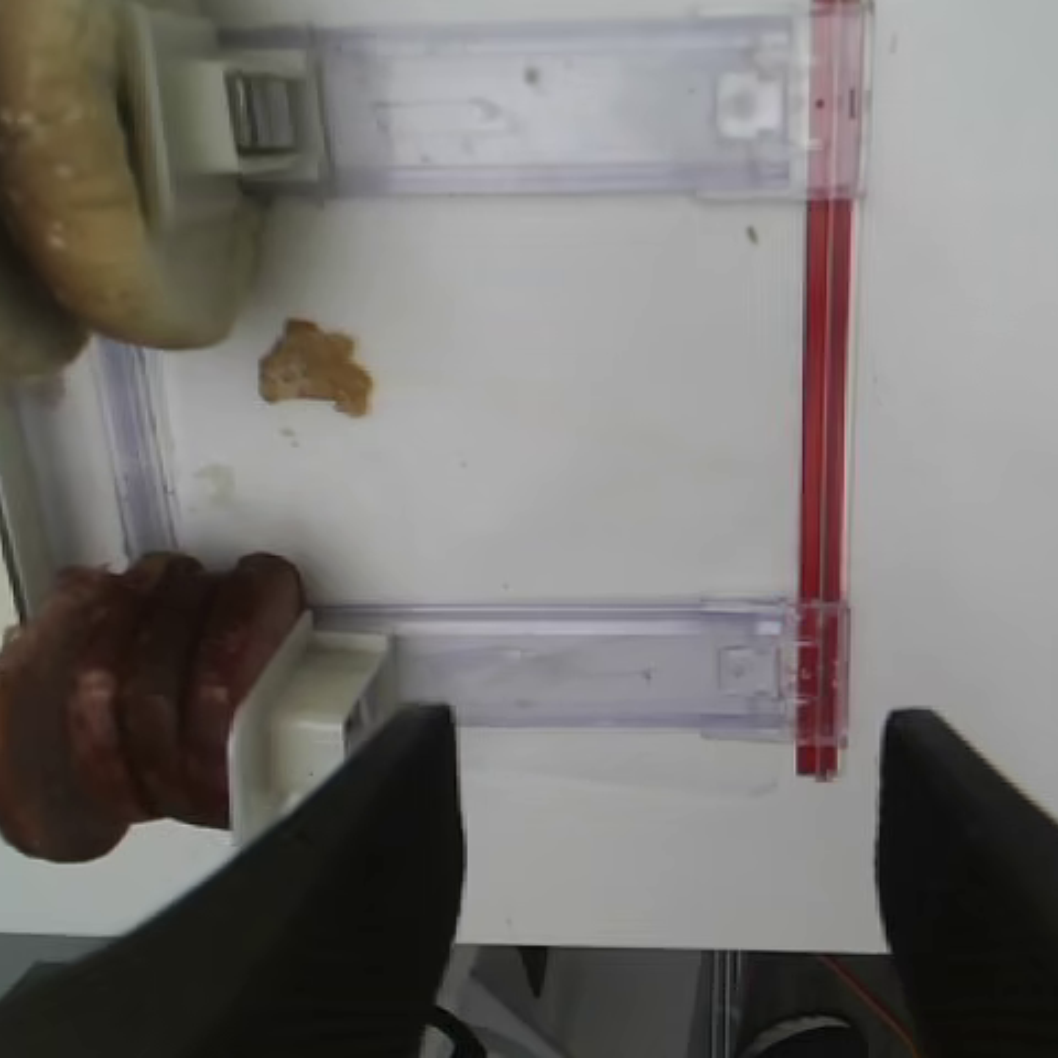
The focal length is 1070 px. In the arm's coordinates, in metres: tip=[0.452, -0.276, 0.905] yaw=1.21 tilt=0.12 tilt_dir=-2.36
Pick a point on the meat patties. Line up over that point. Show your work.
Meat patties: pixel (115, 702)
Going straight down, the gripper lands at: (732, 443)
Error right in the image ≈ -0.120 m
Error up in the image ≈ -0.040 m
Image right, in the arm's axes = (cos(yaw), sin(yaw)) = (cos(1.21), sin(1.21)) = (0.353, 0.936)
Image up, in the arm's axes = (-sin(yaw), cos(yaw)) = (-0.936, 0.353)
Move = error right × image right + error up × image up = -0.120 × (0.353, 0.936) + (-0.040) × (-0.936, 0.353) = (-0.005, -0.126) m
Goal = tip + move = (0.452, -0.276) + (-0.005, -0.126) = (0.447, -0.402) m
Length of the move = √((-0.005)² + (-0.126)²) = 0.126 m
Lined up before the move (within 0.02 m)? 0.126 ≥ 0.02, so no
